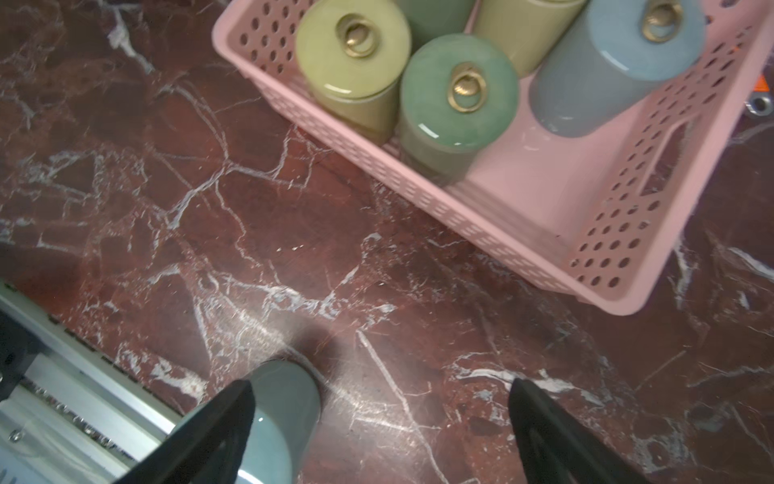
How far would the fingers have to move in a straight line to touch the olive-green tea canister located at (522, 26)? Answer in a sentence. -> The gap between the jaw tips and the olive-green tea canister located at (522, 26) is about 10.5 inches.
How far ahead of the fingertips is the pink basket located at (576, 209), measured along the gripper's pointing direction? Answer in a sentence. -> The forward offset of the pink basket located at (576, 209) from the gripper's fingertips along the approach axis is 7.2 inches.
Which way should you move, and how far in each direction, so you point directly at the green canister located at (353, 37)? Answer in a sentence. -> Before approaching the green canister located at (353, 37), the arm must first move 0.8 inches left and 4.6 inches up.
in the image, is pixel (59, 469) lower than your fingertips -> Yes.
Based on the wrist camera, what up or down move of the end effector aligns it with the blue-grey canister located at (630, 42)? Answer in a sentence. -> The up/down move of the end effector in its own frame that lines it up with the blue-grey canister located at (630, 42) is 4.6 inches up.
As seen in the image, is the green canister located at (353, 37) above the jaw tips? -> Yes.
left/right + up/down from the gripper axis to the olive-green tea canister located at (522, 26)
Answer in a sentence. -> The alignment correction needed for the olive-green tea canister located at (522, 26) in the tool frame is 4.4 inches right and 5.2 inches up.
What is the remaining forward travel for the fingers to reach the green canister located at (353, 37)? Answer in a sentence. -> In the gripper's forward direction, the gap from the tips to the green canister located at (353, 37) measures 5.9 inches.
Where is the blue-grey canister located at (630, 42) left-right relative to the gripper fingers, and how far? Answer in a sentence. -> Compared with the fingertips, the blue-grey canister located at (630, 42) sits off to the side by 6.5 inches right.
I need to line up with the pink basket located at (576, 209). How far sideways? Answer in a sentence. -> I need to move sideways to line up with the pink basket located at (576, 209), and the move is 7.3 inches right.
